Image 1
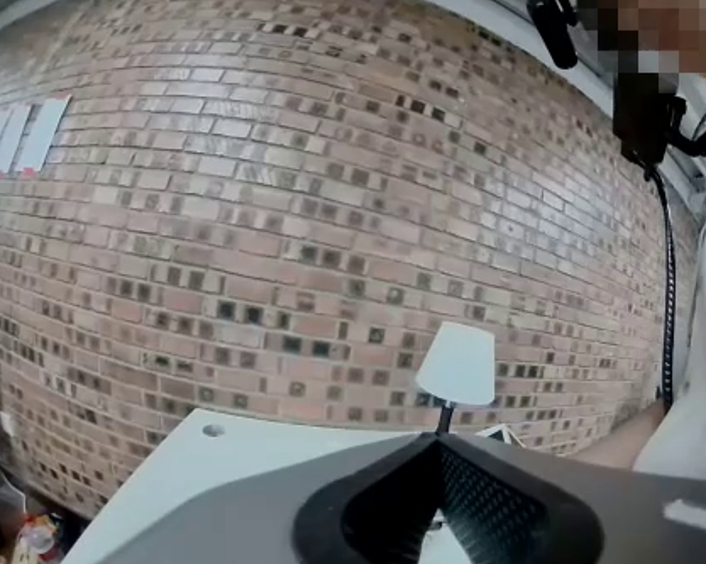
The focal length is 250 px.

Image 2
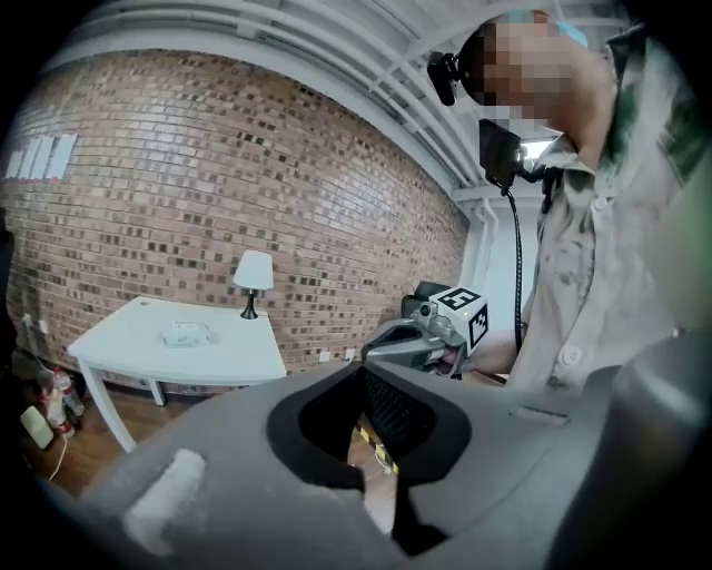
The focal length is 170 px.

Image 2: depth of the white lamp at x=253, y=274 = 74.7 centimetres.
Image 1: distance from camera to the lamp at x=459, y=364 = 53.8 centimetres.
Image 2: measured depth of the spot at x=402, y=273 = 162.8 centimetres.
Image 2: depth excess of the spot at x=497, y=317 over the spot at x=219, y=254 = 104.3 centimetres.
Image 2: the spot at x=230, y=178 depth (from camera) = 69.5 centimetres.
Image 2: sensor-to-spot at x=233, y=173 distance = 69.6 centimetres.
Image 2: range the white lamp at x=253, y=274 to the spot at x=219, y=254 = 26.4 centimetres.
